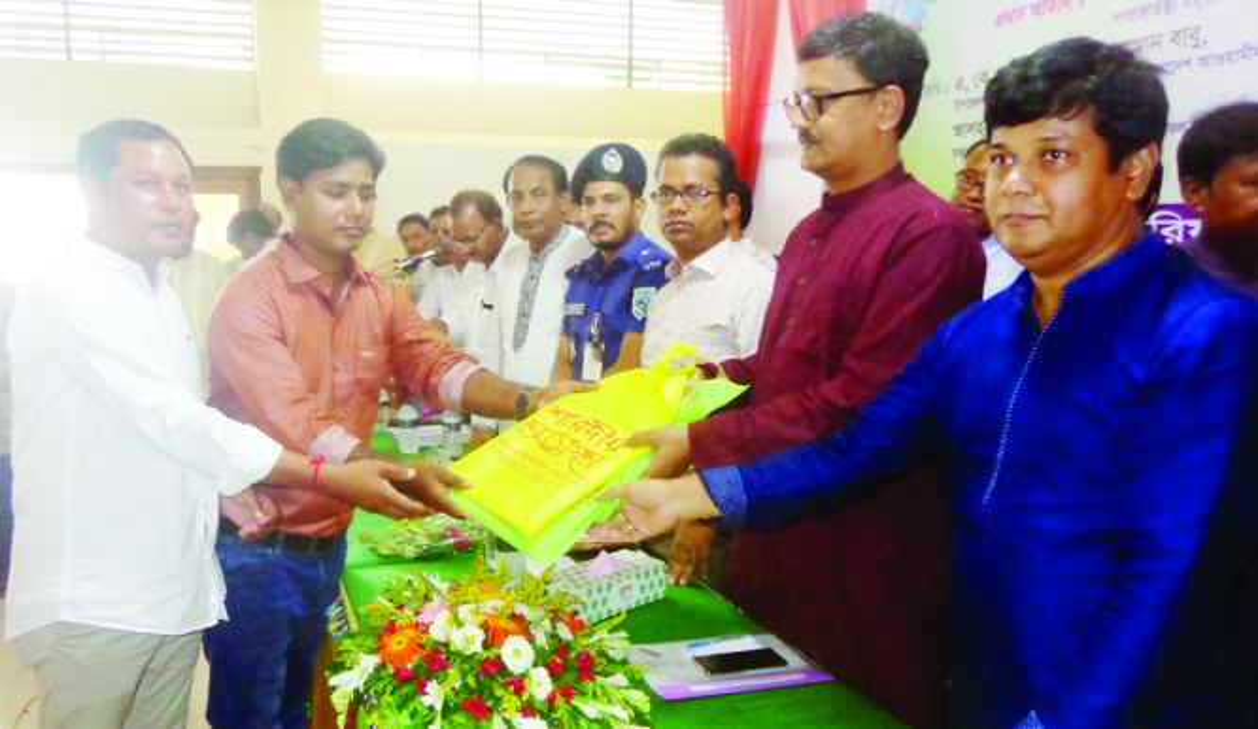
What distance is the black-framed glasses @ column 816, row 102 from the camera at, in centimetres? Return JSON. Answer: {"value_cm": 158.4}
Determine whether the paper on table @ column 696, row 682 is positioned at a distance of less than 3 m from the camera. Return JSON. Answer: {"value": true}
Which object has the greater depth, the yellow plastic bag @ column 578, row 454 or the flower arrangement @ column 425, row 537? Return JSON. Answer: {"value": "flower arrangement"}
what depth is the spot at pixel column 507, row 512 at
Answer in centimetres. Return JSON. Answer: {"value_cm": 139.5}
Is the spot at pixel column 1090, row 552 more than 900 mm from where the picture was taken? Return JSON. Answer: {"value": true}
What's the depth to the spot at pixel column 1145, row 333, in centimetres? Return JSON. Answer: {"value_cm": 111.1}
